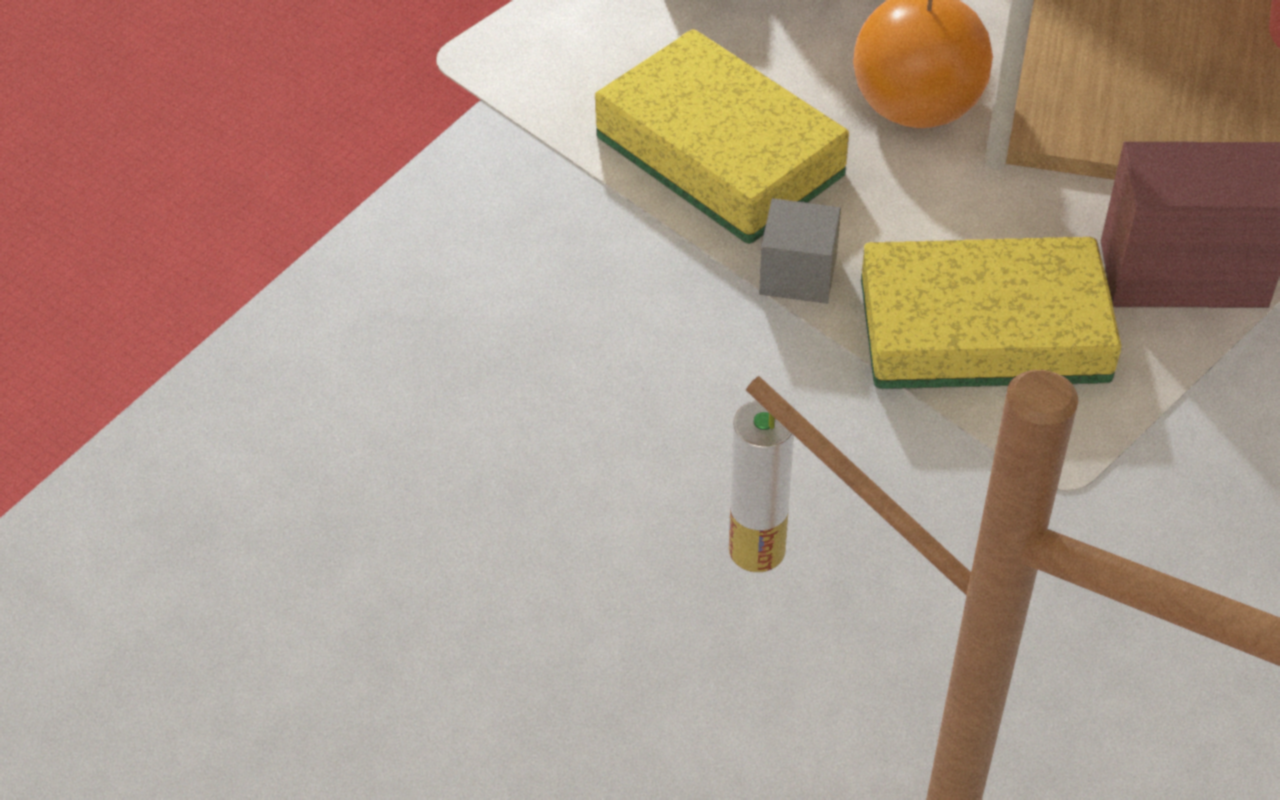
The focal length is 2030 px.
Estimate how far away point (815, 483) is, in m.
0.912
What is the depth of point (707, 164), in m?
0.997
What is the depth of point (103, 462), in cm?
92.5
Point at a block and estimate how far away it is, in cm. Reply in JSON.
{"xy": [799, 251], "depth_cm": 95.5}
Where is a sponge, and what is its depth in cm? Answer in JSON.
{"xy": [720, 133], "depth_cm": 101.1}
